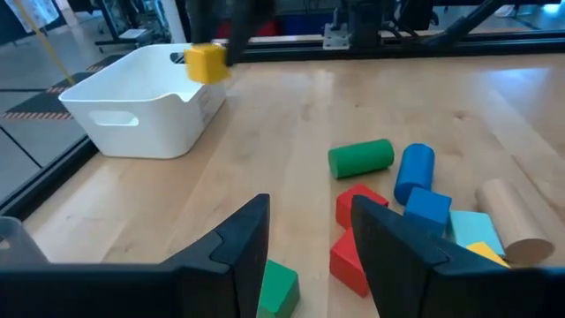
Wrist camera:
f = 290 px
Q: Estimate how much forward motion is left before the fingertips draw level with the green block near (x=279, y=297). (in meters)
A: 0.037 meters more.
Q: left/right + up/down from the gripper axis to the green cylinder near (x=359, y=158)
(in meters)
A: Move 0.063 meters right and 0.037 meters down.
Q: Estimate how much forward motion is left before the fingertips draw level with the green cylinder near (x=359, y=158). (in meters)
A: 0.168 meters more.
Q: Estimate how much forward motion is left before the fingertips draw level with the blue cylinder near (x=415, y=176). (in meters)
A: 0.132 meters more.
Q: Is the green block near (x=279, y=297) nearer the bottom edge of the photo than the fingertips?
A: Yes.
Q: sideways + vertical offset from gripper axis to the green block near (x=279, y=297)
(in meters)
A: The sideways and vertical offset from the gripper's axis to the green block near (x=279, y=297) is 0.014 meters left and 0.080 meters down.
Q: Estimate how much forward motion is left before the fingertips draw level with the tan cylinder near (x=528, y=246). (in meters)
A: 0.068 meters more.
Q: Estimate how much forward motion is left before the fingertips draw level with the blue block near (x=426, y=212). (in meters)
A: 0.092 meters more.
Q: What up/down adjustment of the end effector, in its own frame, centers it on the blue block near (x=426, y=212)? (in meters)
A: The up/down offset of the blue block near (x=426, y=212) from the tool axis, in the tool frame, is 0.053 meters down.
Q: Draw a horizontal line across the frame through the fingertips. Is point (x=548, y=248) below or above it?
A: Point (x=548, y=248) appears below the fingertips in the frame.
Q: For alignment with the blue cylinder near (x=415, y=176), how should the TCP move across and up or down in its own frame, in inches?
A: The gripper should go 4.0 inches right and 1.6 inches down.
